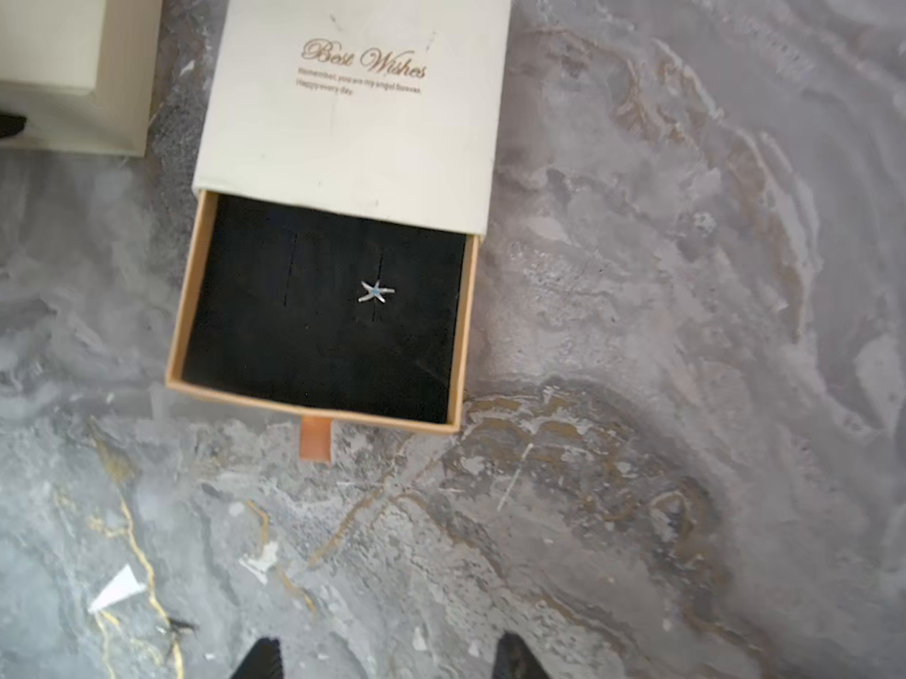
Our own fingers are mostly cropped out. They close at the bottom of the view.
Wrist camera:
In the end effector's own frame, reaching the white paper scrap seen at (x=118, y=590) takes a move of 9 cm left, 4 cm down and 6 cm forward.
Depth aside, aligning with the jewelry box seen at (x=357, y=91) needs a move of 1 cm left and 10 cm up.
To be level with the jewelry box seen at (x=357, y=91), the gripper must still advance 12 cm.
